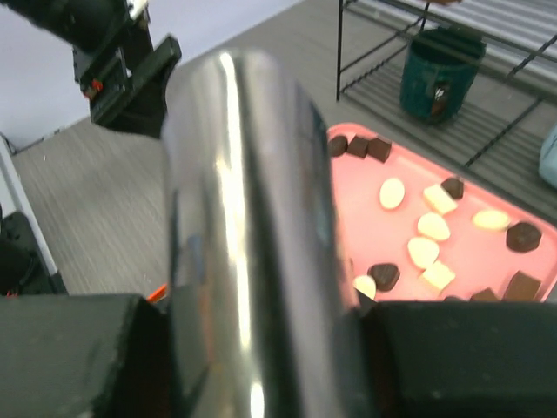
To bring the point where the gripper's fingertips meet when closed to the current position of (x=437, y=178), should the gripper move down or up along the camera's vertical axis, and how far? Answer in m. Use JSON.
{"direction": "up", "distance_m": 0.055}

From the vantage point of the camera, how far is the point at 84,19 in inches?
10.08

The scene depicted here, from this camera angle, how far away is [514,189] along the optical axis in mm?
393

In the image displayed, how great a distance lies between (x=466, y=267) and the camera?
1.146ft

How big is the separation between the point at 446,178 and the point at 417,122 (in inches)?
4.03

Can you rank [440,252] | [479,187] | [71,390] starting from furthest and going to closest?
1. [479,187]
2. [440,252]
3. [71,390]

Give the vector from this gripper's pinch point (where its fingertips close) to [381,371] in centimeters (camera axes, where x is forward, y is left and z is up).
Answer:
(-11.8, -1.2, 0.3)

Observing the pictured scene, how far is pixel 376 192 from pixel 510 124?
0.679 feet

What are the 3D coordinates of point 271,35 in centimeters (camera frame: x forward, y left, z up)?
(65.3, 1.7, 33.4)

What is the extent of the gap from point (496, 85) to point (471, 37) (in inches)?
5.01

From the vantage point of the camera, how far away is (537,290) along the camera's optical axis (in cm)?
31.7

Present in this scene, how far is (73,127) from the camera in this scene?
0.572 m

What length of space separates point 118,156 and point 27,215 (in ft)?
0.483

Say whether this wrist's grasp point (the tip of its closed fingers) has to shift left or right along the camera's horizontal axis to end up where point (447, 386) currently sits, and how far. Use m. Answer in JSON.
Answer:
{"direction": "right", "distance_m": 0.017}

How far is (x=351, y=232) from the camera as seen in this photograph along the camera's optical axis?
1.279ft

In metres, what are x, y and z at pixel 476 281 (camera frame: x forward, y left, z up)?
(0.341, -0.198, -0.074)

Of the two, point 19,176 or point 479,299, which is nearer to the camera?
point 479,299

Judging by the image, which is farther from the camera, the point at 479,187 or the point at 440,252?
the point at 479,187

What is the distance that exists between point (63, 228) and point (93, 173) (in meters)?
0.094

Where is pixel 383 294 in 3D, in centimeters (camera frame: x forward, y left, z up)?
(34.5, -10.5, -8.7)

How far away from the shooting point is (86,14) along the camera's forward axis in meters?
0.255

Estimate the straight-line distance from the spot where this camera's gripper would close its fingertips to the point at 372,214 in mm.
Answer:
274

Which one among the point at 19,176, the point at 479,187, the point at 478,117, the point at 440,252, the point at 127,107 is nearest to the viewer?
the point at 127,107

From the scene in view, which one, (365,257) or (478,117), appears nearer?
(365,257)

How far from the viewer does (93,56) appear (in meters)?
0.277

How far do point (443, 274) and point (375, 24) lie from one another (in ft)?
1.650

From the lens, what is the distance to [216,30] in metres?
0.713
